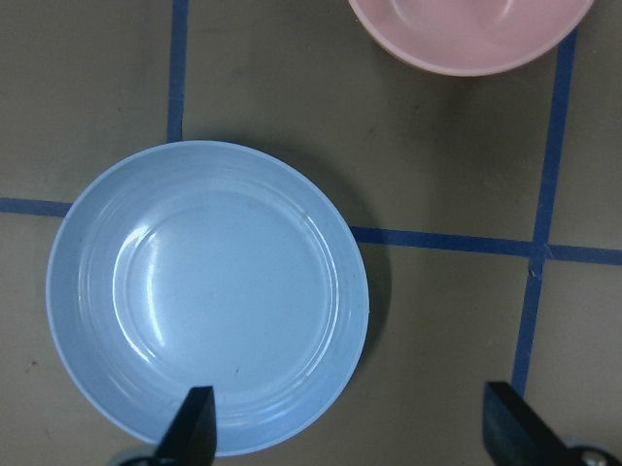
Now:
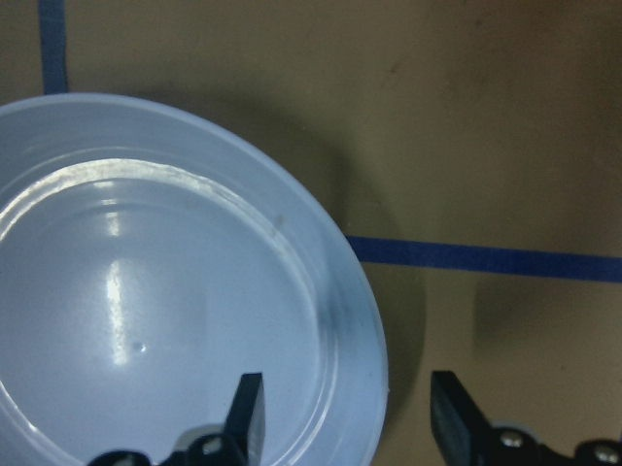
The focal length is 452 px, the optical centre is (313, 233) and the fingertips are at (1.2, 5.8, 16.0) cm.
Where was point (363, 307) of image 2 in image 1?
[355, 265]
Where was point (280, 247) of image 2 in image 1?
[305, 230]
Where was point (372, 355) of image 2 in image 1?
[359, 294]
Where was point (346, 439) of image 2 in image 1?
[344, 350]
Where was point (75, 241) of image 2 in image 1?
[178, 228]
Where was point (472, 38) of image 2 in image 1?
[414, 115]
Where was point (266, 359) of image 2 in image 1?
[294, 303]
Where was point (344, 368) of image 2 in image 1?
[342, 306]
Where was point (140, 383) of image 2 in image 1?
[212, 319]
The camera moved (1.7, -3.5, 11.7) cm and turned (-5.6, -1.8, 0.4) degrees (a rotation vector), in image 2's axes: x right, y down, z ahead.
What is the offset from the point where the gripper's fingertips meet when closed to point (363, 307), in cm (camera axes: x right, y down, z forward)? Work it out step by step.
In image 1: (355, 265)
Lens distortion: small
Without the rotation = (355, 265) rotated by (5.6, 1.8, -0.4) degrees = (369, 220)
Disparity in y = 220 - 307 = -87 px
Pixels from centre = 220 - 233 = -13 px
Depth = (focal length · move down - pixels from centre · move ahead) / disparity = (452 · (-3.5) - (-13) · 11.7) / (-87) = (-1582 - (-152.1)) / (-87) = -1429.9 / (-87) = 16.4 cm
Right of the camera = (x - centre x) · depth / focal length = (363 - 313) · 16.4 / 452 = 1.8 cm
Down from the camera = (y - centre y) · depth / focal length = (307 - 233) · 16.4 / 452 = 2.7 cm
From the fingertips = (right, down, depth) - fingertips = (1.8, 2.7, 16.4) - (1.2, 5.8, 16.0) = (0.6, -3.1, 0.4) cm
Between the fingers? no
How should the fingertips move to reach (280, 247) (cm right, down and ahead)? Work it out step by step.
In image 1: (305, 230)
Lens distortion: small
Without the rotation = (305, 230) rotated by (5.6, 1.8, -0.4) degrees = (319, 186)
Disparity in y = 186 - 247 = -61 px
Pixels from centre = 186 - 233 = -47 px
Depth = (focal length · move down - pixels from centre · move ahead) / disparity = (452 · (-3.5) - (-47) · 11.7) / (-61) = (-1582 - (-549.9)) / (-61) = -1032.1 / (-61) = 16.9 cm
Right of the camera = (x - centre x) · depth / focal length = (280 - 313) · 16.9 / 452 = -1.2 cm
Down from the camera = (y - centre y) · depth / focal length = (247 - 233) · 16.9 / 452 = 0.5 cm
From the fingertips = (right, down, depth) - fingertips = (-1.2, 0.5, 16.9) - (1.2, 5.8, 16.0) = (-2.4, -5.3, 0.9) cm
Between the fingers? no
